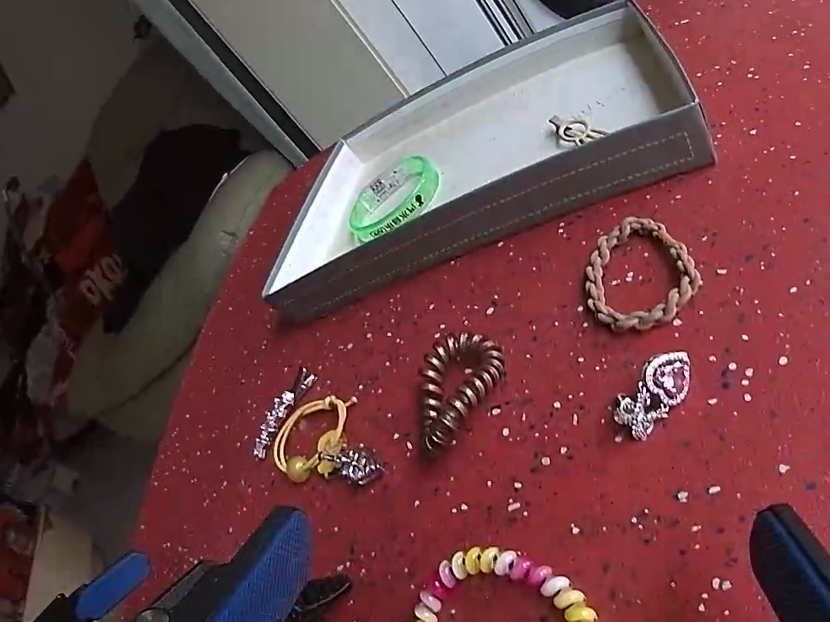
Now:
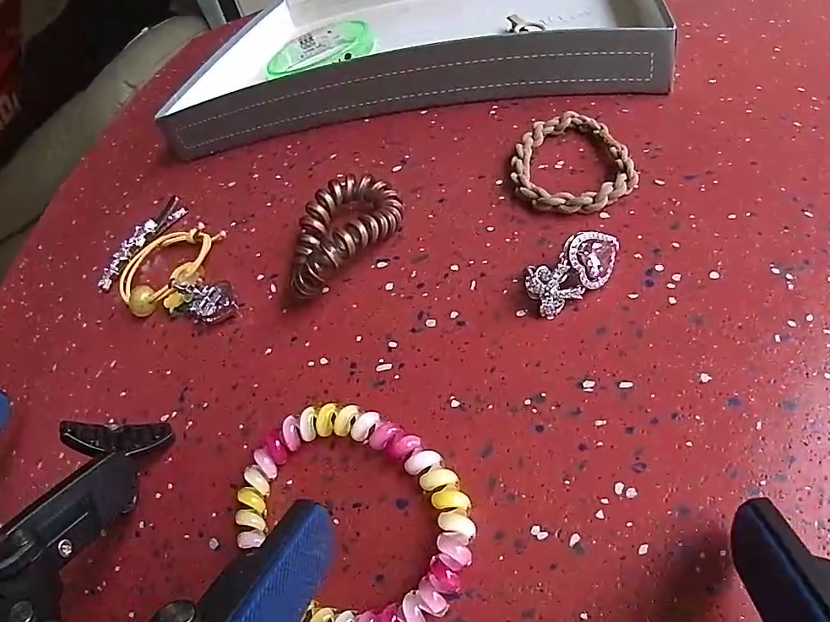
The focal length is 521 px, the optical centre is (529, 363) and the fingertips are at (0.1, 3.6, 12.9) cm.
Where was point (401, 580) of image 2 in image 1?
out of view
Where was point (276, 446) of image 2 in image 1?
[436, 586]
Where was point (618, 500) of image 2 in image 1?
[716, 593]
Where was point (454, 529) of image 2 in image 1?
out of view
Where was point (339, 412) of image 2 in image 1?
[482, 553]
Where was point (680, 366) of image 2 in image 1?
[759, 462]
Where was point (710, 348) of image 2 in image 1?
[785, 439]
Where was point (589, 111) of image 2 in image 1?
[646, 209]
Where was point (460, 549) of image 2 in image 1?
out of view
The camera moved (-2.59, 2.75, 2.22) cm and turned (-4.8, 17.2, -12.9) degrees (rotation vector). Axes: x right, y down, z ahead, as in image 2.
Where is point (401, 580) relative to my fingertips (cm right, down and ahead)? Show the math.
Match in image 1: out of view, so can't triangulate
Depth ≈ 12.2 cm
Right of the camera ≈ -3.3 cm
Down from the camera ≈ 5.5 cm
Offset = (right, down, depth) − fingertips = (-3.3, 5.5, 12.2) − (0.1, 3.6, 12.9) = (-3.4, 1.9, -0.7) cm
Between the fingers? maybe
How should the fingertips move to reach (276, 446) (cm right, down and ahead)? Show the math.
Match in image 1: (436, 586)
Lens distortion: too large to triangulate
Depth ≈ 13.8 cm
Right of the camera ≈ -7.4 cm
Down from the camera ≈ 2.4 cm
Offset = (right, down, depth) − fingertips = (-7.4, 2.4, 13.8) − (0.1, 3.6, 12.9) = (-7.5, -1.2, 0.9) cm
Between the fingers? no
